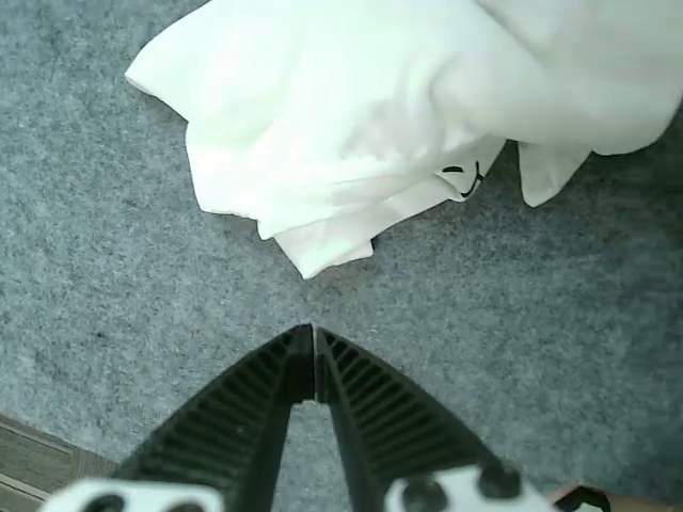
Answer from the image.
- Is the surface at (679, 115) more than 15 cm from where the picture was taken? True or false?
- True.
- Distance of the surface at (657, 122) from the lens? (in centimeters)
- I'd estimate 19.4 cm.
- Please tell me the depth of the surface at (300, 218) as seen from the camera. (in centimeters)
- I'd say 21.9 cm.
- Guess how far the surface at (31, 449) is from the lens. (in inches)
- It's about 45.2 in away.
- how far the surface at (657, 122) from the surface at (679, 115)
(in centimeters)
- 3.0 cm or so.
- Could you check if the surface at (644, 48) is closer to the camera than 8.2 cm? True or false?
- False.
